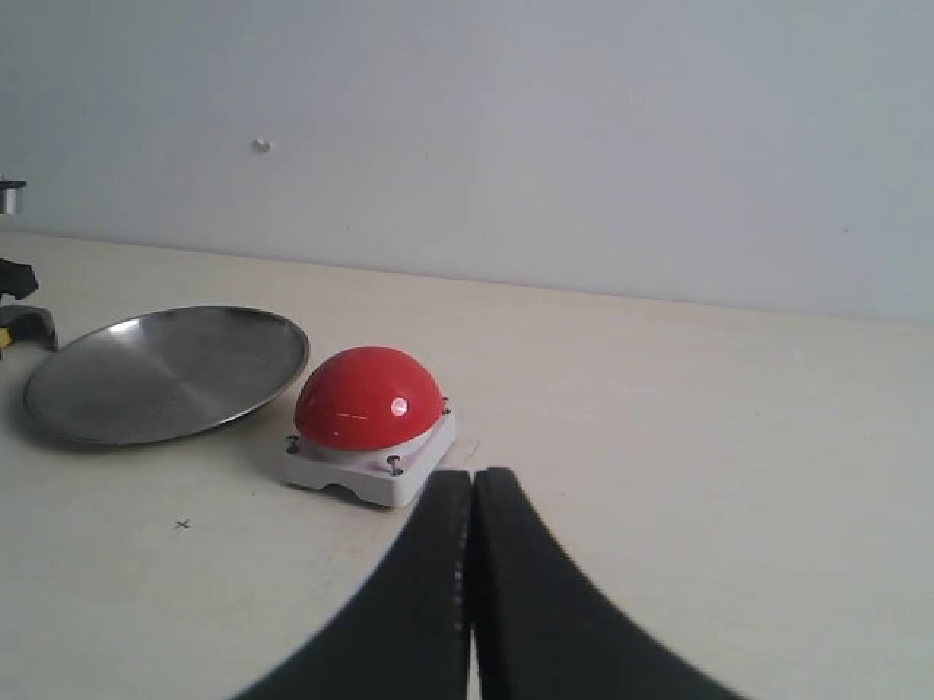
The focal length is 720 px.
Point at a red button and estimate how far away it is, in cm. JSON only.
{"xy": [371, 397], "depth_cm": 40.9}
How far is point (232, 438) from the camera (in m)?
0.486
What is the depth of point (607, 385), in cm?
54.2
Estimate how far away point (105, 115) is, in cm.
77.2
